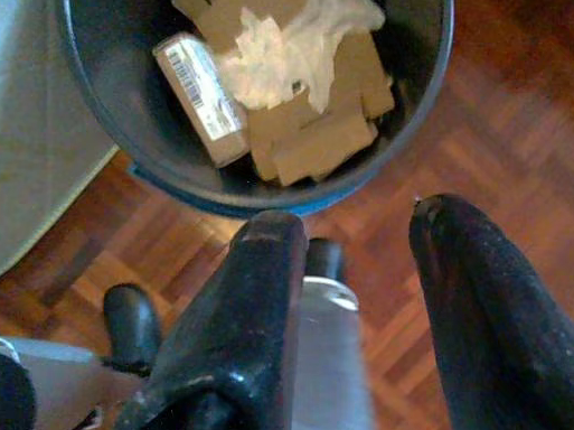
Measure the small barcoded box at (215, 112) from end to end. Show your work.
Physical size ≈ 13.3 cm
Opposite edges: (173, 37), (240, 157)
Size in pixels = √((240 - 173)² + (157 - 37)²) = 137 px
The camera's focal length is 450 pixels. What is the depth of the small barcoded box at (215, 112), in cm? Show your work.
Depth = focal length · physical size / size in pixels = 450 · 13.3 / 137 = 43.7 cm
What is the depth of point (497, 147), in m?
0.648
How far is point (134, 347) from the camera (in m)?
0.623
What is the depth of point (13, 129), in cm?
45.0
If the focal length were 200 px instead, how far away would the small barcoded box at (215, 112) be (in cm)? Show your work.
Depth = focal length · physical size / size in pixels = 200 · 13.3 / 137 = 19.4 cm
